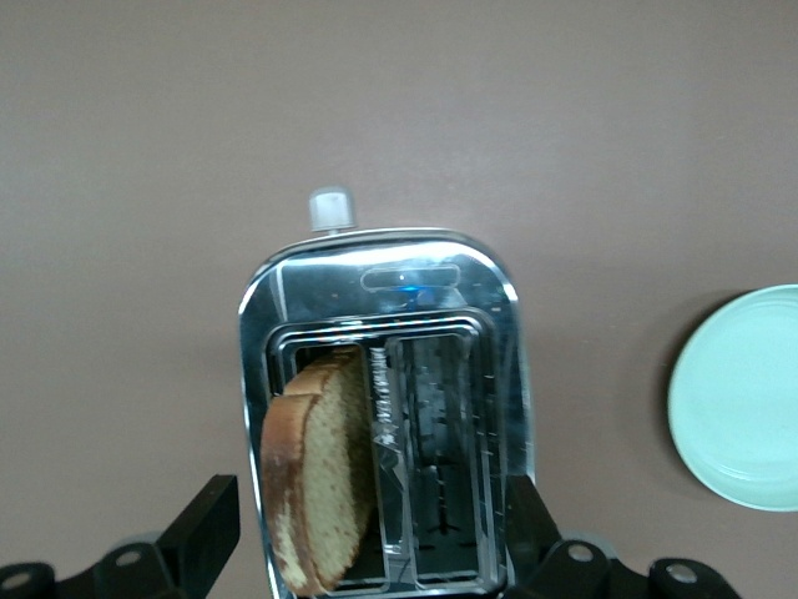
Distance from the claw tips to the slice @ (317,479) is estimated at 0.068 m.
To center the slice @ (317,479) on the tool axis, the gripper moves 0.029 m left and 0.024 m down.
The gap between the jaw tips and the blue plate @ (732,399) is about 0.401 m.
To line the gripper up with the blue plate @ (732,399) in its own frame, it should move 0.303 m right and 0.045 m down.
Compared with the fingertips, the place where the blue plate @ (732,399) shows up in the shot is higher.
